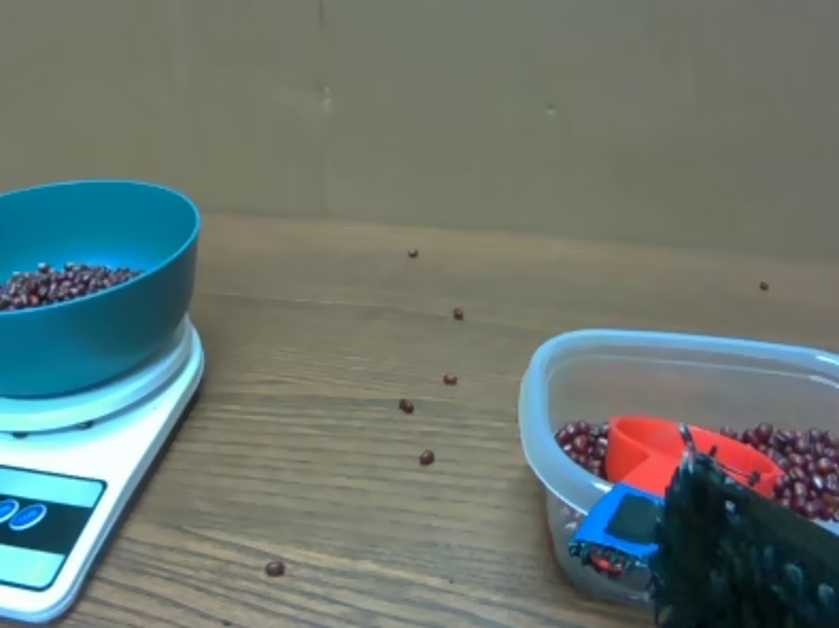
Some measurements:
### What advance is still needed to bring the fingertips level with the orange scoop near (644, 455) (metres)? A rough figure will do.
Estimated 0.14 metres.

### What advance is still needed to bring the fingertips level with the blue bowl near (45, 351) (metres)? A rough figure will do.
Estimated 0.20 metres.

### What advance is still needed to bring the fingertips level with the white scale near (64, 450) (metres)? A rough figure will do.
Estimated 0.19 metres.

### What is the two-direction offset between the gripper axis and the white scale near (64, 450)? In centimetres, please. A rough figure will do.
Aligning the claw with the white scale near (64, 450) in the tool frame takes 13 centimetres to the left and 16 centimetres down.

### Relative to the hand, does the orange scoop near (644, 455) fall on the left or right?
right

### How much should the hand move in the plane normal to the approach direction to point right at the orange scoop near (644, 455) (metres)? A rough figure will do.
It's 0.12 metres to the right and 0.11 metres down in the gripper's frame.

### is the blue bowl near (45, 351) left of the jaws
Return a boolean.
true

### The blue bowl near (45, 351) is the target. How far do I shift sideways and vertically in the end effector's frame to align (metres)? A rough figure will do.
The in-plane displacement from the gripper axis to the blue bowl near (45, 351) amounts to 0.13 metres to the left and 0.11 metres down.

